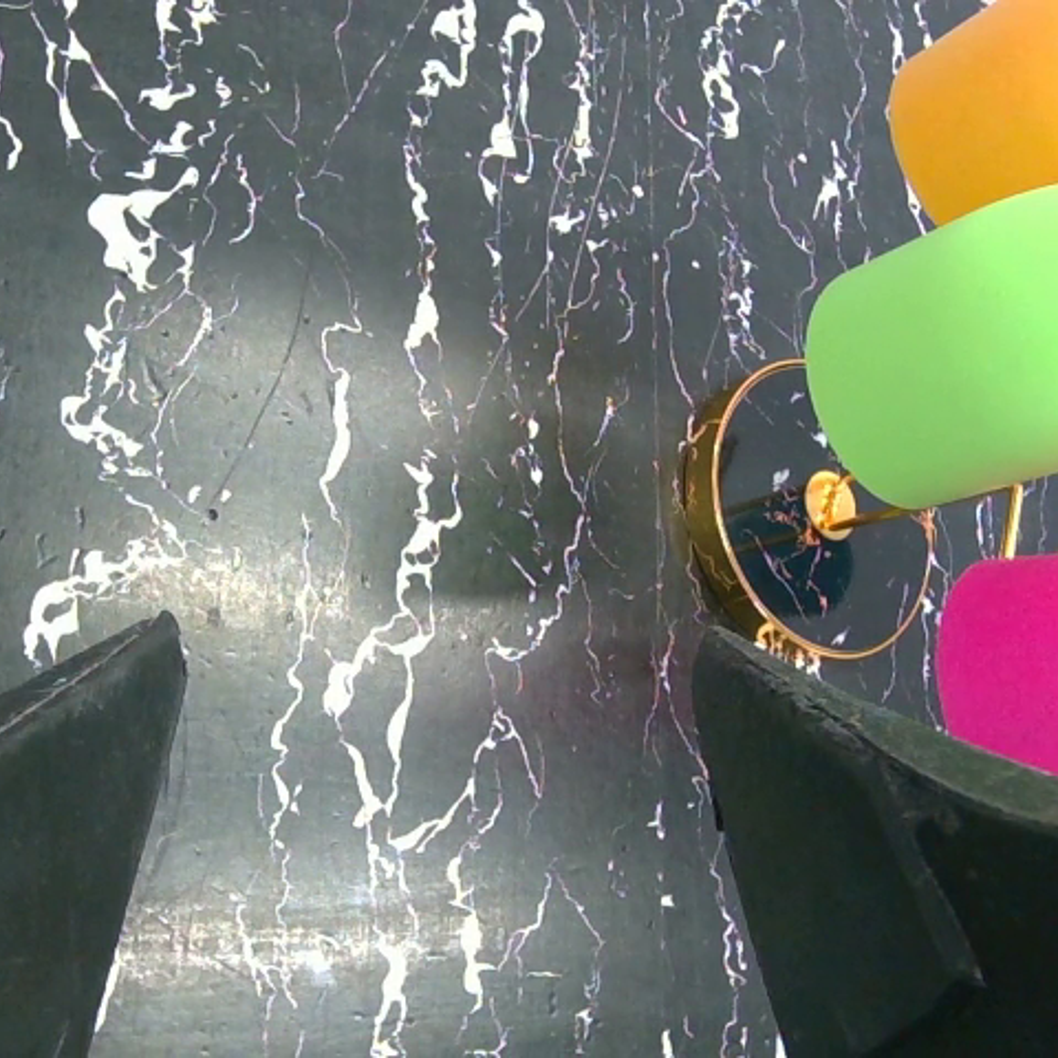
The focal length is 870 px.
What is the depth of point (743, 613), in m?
0.416
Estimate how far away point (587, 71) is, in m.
0.446
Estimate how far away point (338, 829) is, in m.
0.323
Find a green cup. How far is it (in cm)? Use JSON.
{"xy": [984, 358], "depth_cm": 22.2}
